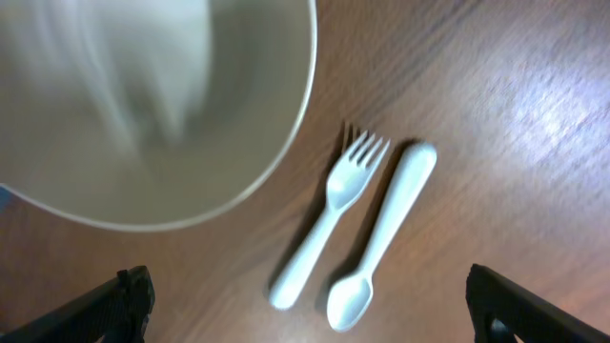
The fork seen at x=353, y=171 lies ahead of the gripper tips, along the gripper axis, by 10.9 centimetres.
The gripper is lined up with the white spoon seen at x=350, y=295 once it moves 3.7 centimetres right and 11.7 centimetres down.
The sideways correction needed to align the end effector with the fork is 3.2 centimetres right.
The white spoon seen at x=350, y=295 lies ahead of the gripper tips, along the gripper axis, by 10.6 centimetres.
